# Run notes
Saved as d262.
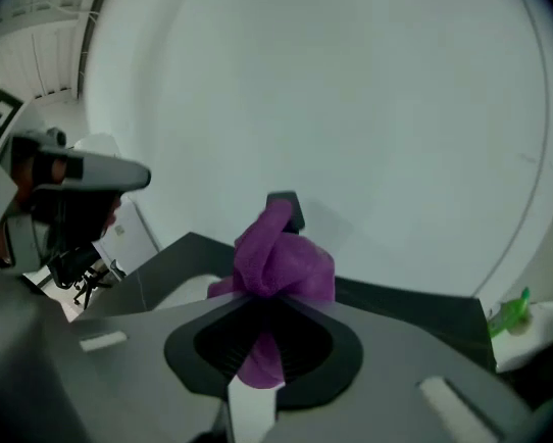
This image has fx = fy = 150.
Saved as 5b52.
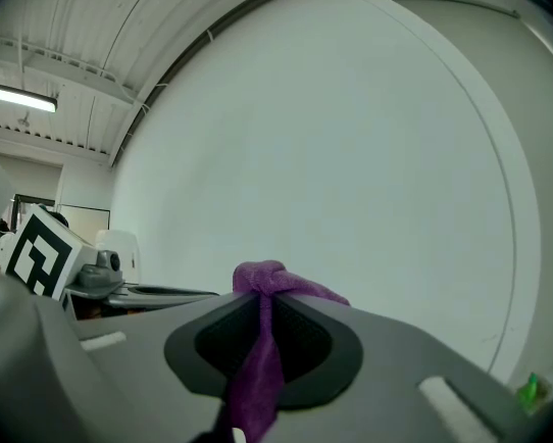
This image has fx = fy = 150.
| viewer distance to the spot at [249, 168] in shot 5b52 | 365 millimetres |
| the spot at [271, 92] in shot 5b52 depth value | 355 millimetres |
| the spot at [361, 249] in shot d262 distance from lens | 233 millimetres |
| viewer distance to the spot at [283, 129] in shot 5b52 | 326 millimetres |
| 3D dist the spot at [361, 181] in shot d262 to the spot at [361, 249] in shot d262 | 112 millimetres |
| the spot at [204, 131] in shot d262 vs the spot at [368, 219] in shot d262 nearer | The spot at [368, 219] in shot d262 |
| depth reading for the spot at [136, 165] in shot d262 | 106 millimetres |
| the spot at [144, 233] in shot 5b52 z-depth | 716 millimetres |
